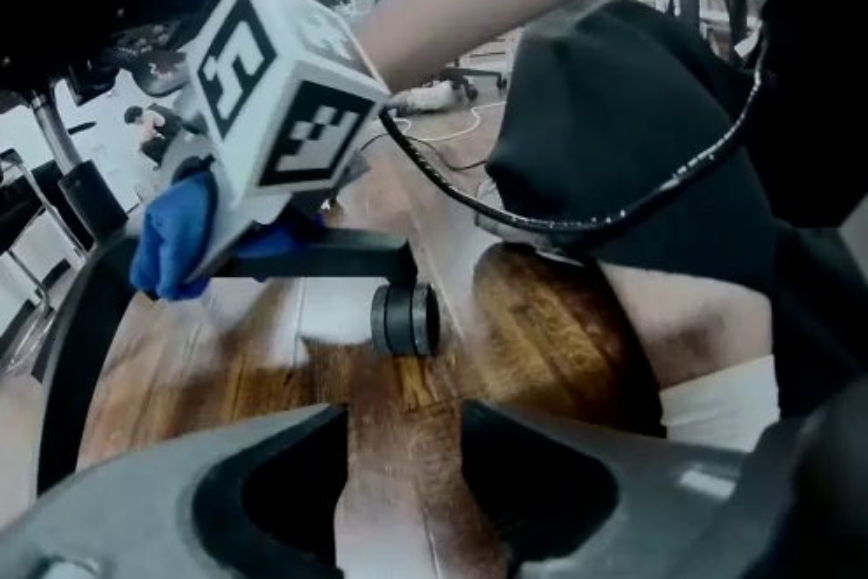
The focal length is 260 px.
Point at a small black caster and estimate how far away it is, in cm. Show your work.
Position in the image: (407, 318)
Opposite edges: (405, 286), (405, 355)
Span in the image = 355 - 286 = 69 px
Actual span: about 5.3 cm
Depth = focal length * actual span / span in the image = 260 * 5.3 / 69 = 20.0 cm
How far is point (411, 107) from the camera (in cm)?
98.7
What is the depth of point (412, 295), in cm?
19.8
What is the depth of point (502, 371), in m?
0.196
